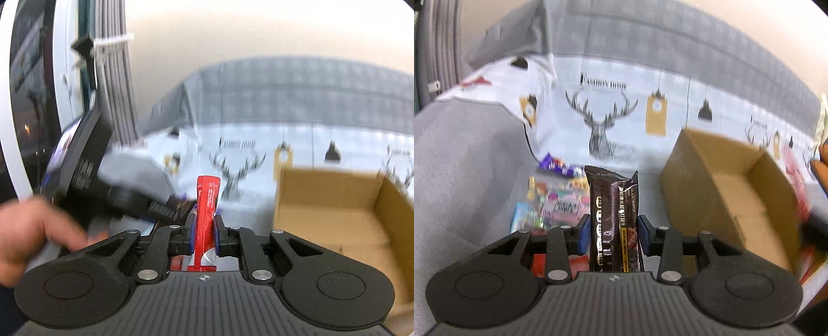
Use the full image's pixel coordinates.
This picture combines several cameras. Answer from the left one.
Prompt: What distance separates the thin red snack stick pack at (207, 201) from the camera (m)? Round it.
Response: 0.13 meters.

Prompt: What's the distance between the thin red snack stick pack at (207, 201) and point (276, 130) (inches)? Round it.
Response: 23 inches.

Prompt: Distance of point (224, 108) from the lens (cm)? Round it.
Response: 69 centimeters.

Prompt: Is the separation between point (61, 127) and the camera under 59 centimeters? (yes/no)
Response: No.

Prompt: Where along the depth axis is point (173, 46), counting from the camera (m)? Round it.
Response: 0.83 meters.

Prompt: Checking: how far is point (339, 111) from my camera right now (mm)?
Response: 535 millimeters.

